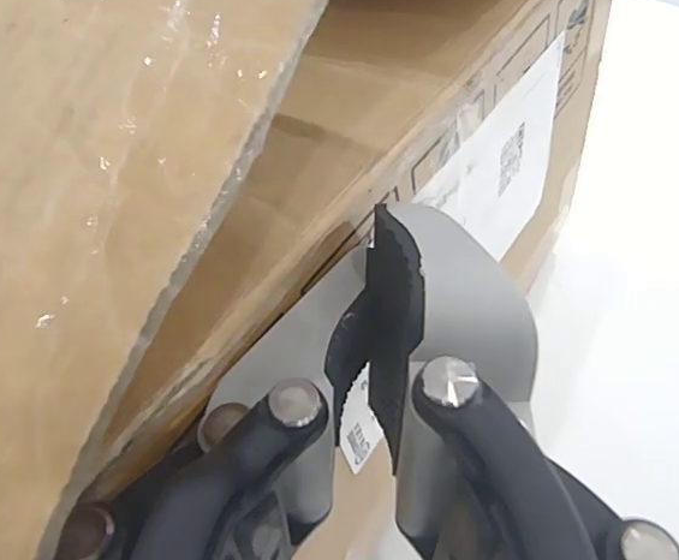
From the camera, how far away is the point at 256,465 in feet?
0.258

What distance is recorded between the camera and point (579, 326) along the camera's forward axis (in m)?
0.282

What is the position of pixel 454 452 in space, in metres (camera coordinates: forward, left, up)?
(0.079, -0.015, -0.024)

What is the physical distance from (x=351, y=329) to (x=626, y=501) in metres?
0.194

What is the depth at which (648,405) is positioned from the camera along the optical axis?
0.256 meters

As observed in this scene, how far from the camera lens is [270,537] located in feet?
0.274

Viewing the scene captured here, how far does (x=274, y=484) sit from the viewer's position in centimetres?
8.1

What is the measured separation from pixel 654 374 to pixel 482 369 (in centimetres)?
21.3

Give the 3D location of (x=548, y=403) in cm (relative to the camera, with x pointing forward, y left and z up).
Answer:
(26.5, -9.5, -5.8)

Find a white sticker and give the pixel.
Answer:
(528,117)

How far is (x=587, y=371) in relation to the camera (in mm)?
270

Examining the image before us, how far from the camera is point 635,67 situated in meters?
0.371

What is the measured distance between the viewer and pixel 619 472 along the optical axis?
24.4 cm
